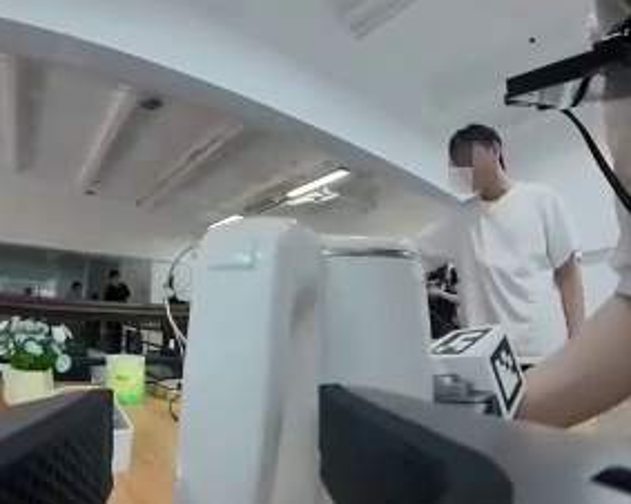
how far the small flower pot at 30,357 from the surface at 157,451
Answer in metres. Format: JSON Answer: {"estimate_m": 0.325}
